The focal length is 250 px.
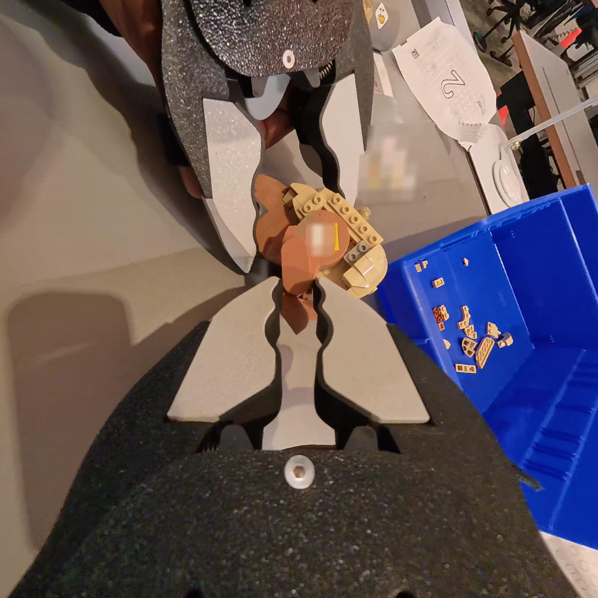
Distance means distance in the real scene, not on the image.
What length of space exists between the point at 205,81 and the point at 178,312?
116 mm

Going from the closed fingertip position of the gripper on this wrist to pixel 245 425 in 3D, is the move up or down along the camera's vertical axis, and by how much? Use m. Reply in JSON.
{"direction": "down", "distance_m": 0.044}

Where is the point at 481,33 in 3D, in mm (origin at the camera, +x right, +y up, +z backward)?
(2161, 3151, -2978)

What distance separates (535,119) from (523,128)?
5.8cm

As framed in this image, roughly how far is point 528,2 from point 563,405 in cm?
511.0

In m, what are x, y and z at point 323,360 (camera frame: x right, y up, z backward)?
(0.008, -0.020, -0.079)

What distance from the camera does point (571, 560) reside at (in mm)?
195

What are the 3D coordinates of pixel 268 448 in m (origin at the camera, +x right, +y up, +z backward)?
(-0.020, -0.101, -0.169)

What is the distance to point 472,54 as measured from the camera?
373 millimetres

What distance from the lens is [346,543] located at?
0.135ft

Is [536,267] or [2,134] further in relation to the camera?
[536,267]

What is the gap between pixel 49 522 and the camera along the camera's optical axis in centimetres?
11.4

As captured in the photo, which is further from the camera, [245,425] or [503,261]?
[503,261]

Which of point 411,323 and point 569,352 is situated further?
point 569,352

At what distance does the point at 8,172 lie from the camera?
0.129m

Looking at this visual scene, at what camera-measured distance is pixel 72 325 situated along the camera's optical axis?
0.130 m

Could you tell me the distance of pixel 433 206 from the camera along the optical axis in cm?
31.2

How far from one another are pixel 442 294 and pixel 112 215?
30.7 cm

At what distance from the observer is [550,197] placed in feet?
0.692

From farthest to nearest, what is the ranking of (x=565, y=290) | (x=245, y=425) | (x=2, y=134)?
(x=565, y=290) → (x=2, y=134) → (x=245, y=425)

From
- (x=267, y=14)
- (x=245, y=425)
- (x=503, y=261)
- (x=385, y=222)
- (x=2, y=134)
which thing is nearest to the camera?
(x=245, y=425)

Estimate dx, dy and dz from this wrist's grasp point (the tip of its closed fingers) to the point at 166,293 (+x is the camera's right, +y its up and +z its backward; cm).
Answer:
(-8.1, -0.7, -0.9)

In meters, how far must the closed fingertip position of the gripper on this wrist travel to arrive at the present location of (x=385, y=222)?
0.165

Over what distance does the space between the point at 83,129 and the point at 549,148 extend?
1.976 metres

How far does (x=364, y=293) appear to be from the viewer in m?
0.149

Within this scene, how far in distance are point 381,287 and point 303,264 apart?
11.2cm

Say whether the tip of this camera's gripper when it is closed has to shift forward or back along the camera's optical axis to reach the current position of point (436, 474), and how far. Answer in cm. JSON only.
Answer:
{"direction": "back", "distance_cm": 9.4}
